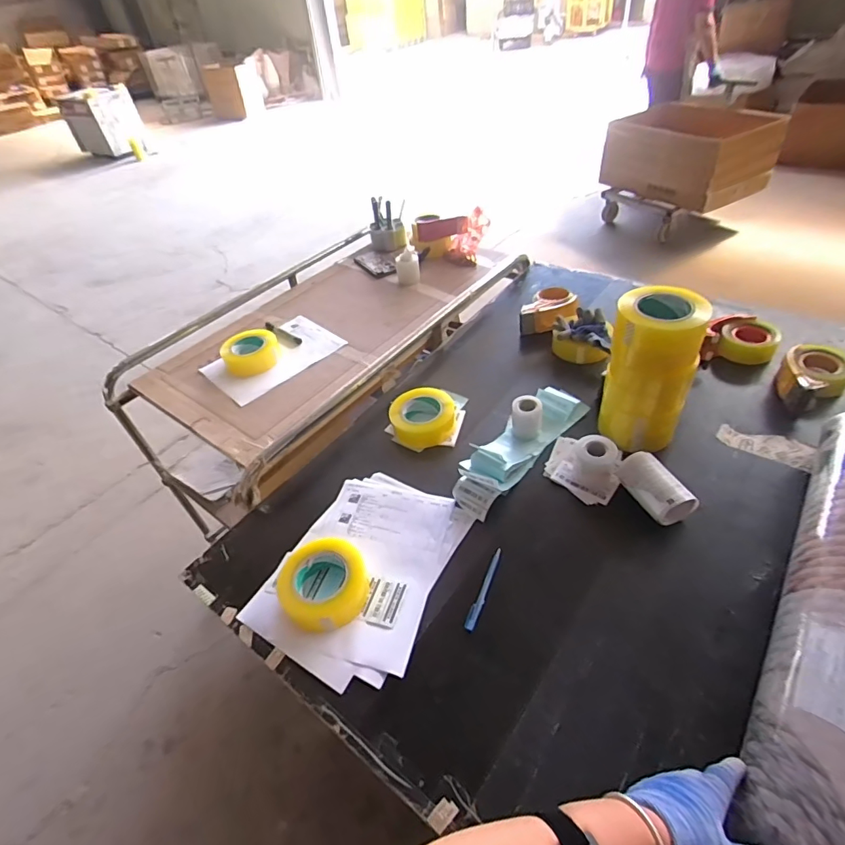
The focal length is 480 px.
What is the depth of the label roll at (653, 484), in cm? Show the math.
Endpoints: (624, 458), (685, 518)
Physical span ≈ 13.8 cm
Apparent span = √((685 − 624)² + (518 − 458)²) = 86 px
Depth = focal length × physical span / apparent span = 480 × 13.8 / 86 = 77.0 cm
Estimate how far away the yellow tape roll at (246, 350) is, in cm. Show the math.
Endpoints: (219, 353), (280, 353)
Physical span ≈ 14.9 cm
Apparent span = 280 − 219 = 61 px
Depth = focal length × physical span / apparent span = 480 × 14.9 / 61 = 117.2 cm
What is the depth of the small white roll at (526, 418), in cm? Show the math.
Endpoints: (526, 395), (526, 441)
Physical span ≈ 8.8 cm
Apparent span = 441 − 395 = 46 px
Depth = focal length × physical span / apparent span = 480 × 8.8 / 46 = 91.8 cm
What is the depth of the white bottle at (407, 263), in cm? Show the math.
Endpoints: (407, 244), (413, 285)
Physical span ≈ 12.3 cm
Apparent span = √((413 − 407)² + (285 − 244)²) = 41 px
Depth = focal length × physical span / apparent span = 480 × 12.3 / 41 = 144.0 cm
